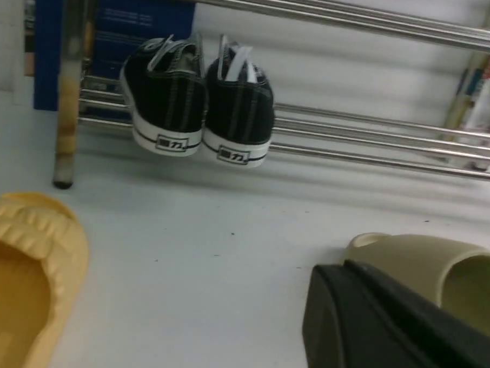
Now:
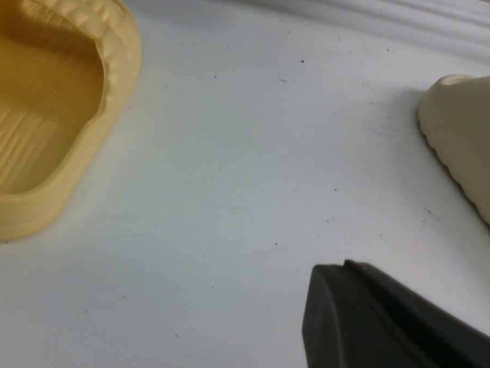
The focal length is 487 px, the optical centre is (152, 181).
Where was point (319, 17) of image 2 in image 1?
[243, 188]
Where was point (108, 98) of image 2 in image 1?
[56, 308]
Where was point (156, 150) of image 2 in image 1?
[105, 346]
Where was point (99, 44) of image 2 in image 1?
[45, 263]
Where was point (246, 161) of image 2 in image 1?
[189, 344]
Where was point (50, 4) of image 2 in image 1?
out of view
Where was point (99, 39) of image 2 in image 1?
[45, 259]
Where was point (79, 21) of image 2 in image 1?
[26, 246]
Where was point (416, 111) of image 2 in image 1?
hidden
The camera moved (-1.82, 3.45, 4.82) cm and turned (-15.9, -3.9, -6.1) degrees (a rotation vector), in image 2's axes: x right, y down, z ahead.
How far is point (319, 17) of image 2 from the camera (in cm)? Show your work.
Match in image 1: (243, 188)
Lens distortion: small
Corrected for the turn = (243, 188) rotated by (15.9, 3.9, 6.1) degrees = (288, 61)
Parallax in y = 61 - 17 = 44 px
Pixels from centre = 61 - 181 = -120 px
Depth = (focal length × move down - pixels from centre × move ahead) / parallax = (487 × 3.45 - (-120) × 4.82) / 44 = (1680.15 - (-578.4)) / 44 = 2258.55 / 44 = 51.3 cm
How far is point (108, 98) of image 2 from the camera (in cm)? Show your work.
Match in image 1: (56, 308)
Lens distortion: small
Corrected for the turn = (56, 308) rotated by (15.9, 3.9, 6.1) degrees = (87, 161)
Parallax in y = 161 - 98 = 63 px
Pixels from centre = 161 - 181 = -20 px
Depth = (focal length × move down - pixels from centre × move ahead) / parallax = (487 × 3.45 - (-20) × 4.82) / 63 = (1680.15 - (-96.4)) / 63 = 1776.55 / 63 = 28.2 cm
